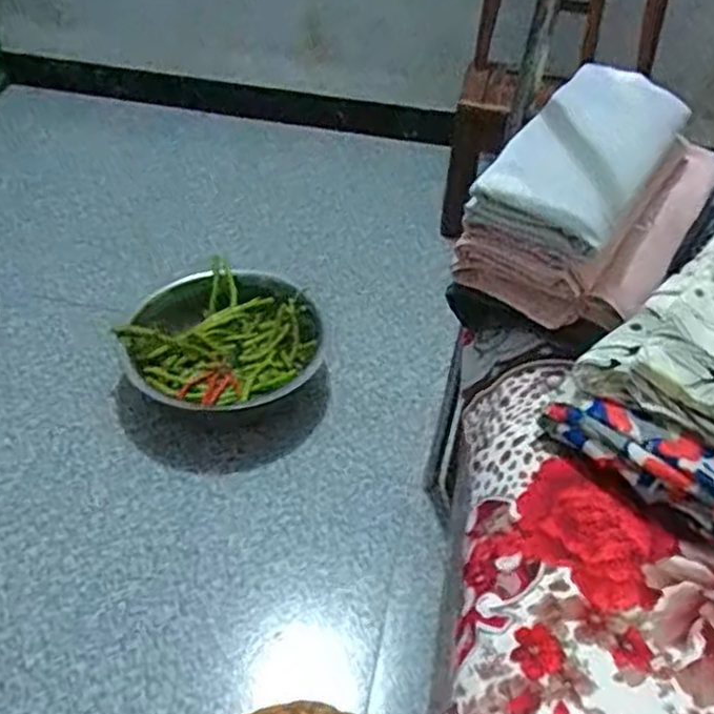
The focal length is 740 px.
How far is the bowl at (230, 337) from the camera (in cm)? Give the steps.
Edges: (111, 330), (322, 330)
Physical size ≈ 34.0 cm
Size in pixels = 322 - 111 = 211 px
Distance from the camera = focal length * physical size / size in pixels = 740 * 34.0 / 211 = 119.2 cm
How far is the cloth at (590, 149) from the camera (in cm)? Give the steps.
Edges: (639, 73), (527, 240)
Physical size ≈ 17.4 cm
Size in pixels = sqrt((639 - 527)^2 + (240 - 73)^2) = 201 px
Distance from the camera = focal length * physical size / size in pixels = 740 * 17.4 / 201 = 64.1 cm
